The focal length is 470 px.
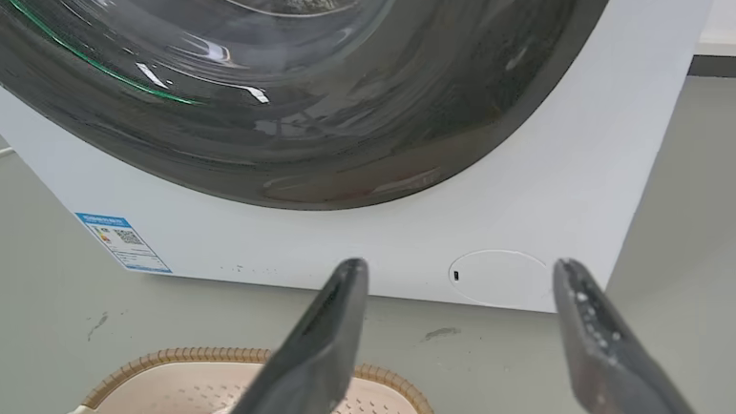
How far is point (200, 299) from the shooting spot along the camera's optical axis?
26.71 inches

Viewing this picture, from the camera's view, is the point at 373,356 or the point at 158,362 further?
the point at 373,356

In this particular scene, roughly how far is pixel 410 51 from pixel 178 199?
33.4 centimetres

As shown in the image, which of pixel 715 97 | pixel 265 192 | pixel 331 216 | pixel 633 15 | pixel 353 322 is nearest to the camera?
pixel 353 322

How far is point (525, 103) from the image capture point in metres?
0.268

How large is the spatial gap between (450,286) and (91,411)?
350 mm

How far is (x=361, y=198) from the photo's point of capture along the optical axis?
376mm

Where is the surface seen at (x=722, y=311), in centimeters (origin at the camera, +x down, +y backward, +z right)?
(12.7, -50.7, 43.4)

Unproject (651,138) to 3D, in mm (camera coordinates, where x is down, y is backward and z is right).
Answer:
(-52, -322, 207)

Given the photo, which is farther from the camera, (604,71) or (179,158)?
(179,158)

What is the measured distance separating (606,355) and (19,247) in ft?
3.154

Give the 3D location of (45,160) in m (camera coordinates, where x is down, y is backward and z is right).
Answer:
(-0.046, -0.543, -0.328)

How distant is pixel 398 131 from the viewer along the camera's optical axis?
0.331 metres

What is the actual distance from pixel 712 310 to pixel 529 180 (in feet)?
1.148

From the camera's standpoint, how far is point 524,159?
0.369m

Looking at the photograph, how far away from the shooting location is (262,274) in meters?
0.612

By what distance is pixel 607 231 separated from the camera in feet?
1.324

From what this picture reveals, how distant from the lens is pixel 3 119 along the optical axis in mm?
512

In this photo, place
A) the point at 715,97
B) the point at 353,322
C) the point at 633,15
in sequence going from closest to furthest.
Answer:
1. the point at 353,322
2. the point at 633,15
3. the point at 715,97

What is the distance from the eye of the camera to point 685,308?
52.1 centimetres

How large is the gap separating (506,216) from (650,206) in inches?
14.11

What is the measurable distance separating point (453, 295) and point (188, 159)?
0.307 m

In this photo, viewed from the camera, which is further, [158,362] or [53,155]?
[53,155]
